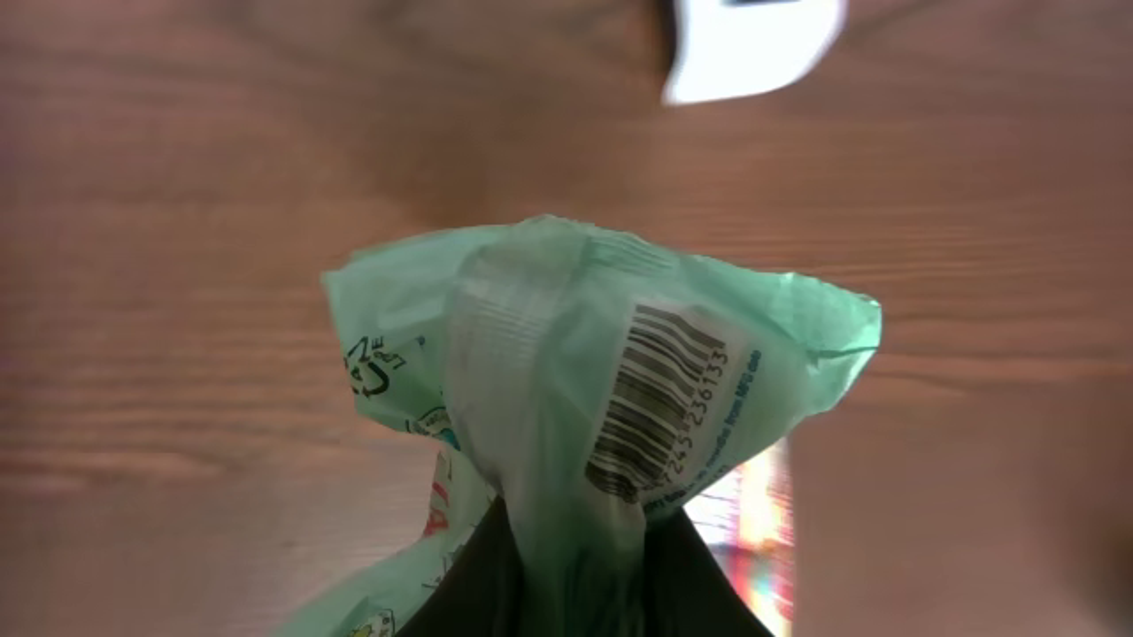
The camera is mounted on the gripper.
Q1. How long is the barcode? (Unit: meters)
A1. 0.026m

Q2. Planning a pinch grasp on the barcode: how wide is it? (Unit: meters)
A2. 0.013m

